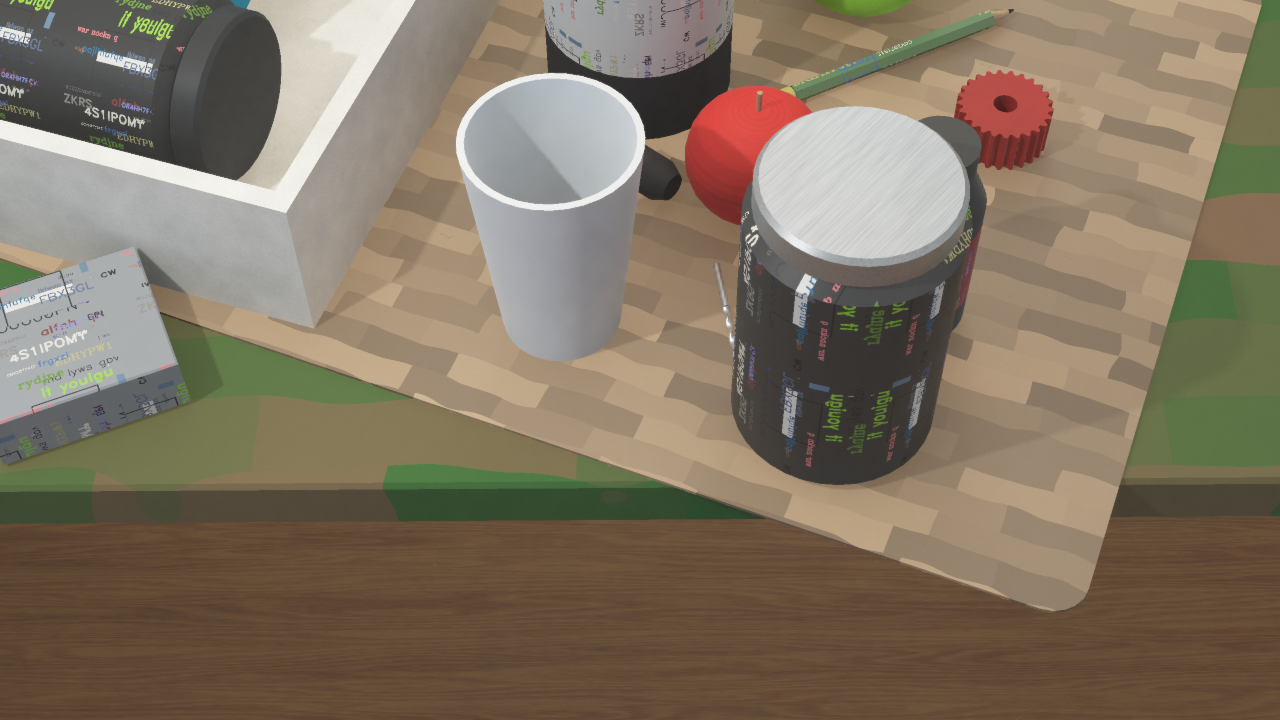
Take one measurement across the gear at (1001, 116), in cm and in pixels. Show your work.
True size ≈ 4.6 cm
Edge pixels: (989, 166), (1013, 73)
Size in the image = √((1013 - 989)² + (166 - 73)²) = 96 px
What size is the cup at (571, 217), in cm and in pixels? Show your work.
True size ≈ 12.0 cm
Edge pixels: (532, 75), (606, 343)
Size in the image = √((606 - 532)² + (343 - 75)²) = 278 px
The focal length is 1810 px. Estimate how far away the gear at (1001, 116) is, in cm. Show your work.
Distance = focal length · true size / size in the image = 1810 · 4.6 / 96 = 86.7 cm
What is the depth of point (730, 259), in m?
0.805
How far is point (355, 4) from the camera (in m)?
0.903
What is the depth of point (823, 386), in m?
0.675
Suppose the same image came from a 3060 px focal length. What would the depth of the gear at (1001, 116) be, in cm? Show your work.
Distance = focal length · true size / size in the image = 3060 · 4.6 / 96 = 146.6 cm
